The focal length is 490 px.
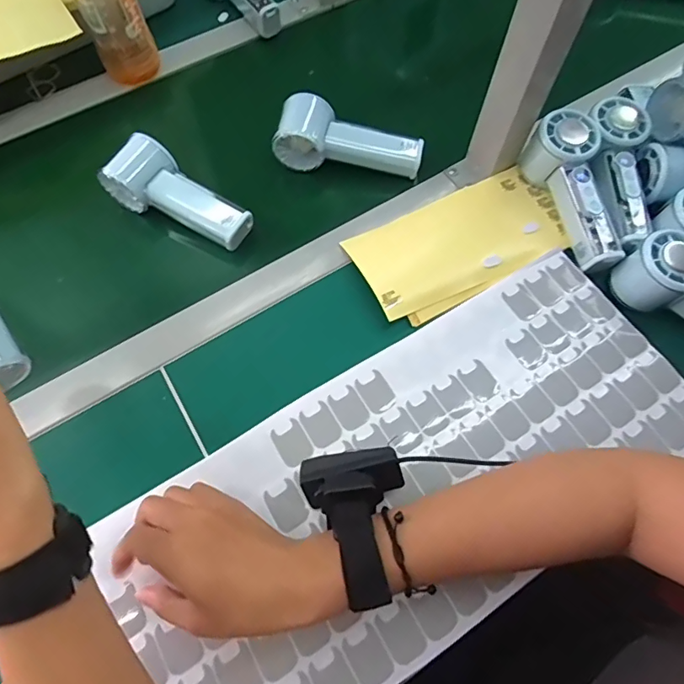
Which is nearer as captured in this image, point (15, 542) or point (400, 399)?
point (15, 542)

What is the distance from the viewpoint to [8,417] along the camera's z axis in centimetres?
23.7

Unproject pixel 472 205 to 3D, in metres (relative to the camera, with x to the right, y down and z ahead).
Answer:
(0.133, -0.140, 0.501)

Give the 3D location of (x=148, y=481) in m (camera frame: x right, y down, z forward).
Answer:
(-0.161, 0.115, 0.415)

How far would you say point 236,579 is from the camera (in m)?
0.304

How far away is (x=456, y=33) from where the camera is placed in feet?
2.482

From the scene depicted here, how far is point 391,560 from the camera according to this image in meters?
0.313

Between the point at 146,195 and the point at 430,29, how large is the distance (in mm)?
579

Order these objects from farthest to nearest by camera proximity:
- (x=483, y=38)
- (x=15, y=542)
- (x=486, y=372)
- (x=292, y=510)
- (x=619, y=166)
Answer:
(x=483, y=38)
(x=619, y=166)
(x=486, y=372)
(x=292, y=510)
(x=15, y=542)

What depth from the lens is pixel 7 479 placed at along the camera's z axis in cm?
23.1

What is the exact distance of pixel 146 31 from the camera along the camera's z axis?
0.525 meters

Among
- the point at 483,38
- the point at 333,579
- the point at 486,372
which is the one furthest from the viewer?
the point at 483,38

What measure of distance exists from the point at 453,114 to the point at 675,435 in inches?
26.10

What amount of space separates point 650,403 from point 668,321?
88 millimetres

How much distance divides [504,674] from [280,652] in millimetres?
176

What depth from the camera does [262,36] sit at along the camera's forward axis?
591mm

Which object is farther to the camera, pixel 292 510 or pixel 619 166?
pixel 619 166

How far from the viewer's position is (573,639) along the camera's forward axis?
38.8 cm

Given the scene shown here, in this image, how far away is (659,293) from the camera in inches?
16.84

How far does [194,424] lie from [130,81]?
0.419m

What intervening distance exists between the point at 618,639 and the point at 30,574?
15.14 inches

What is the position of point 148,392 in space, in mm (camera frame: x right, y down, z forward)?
(-194, 49, 493)

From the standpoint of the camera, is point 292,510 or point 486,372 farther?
point 486,372
